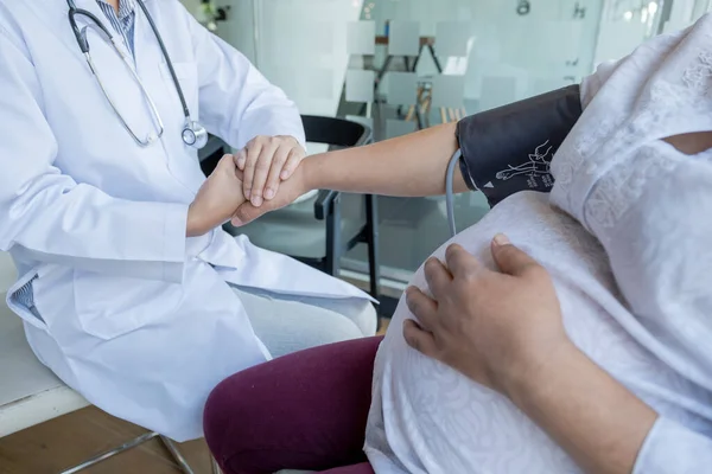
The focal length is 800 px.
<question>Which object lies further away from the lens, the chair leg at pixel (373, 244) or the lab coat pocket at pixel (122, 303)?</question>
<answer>the chair leg</answer>
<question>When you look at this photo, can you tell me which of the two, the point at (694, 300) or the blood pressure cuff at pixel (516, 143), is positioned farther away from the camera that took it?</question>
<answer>the blood pressure cuff at pixel (516, 143)</answer>
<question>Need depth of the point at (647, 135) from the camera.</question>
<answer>about 82.3 centimeters</answer>
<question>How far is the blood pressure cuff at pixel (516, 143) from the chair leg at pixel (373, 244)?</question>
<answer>about 93.0 centimeters</answer>
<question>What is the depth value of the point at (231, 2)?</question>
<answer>about 234.9 centimeters</answer>
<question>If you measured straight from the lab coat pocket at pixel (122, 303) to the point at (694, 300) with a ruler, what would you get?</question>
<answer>about 78.8 centimeters</answer>
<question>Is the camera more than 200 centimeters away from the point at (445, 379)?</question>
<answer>nope</answer>
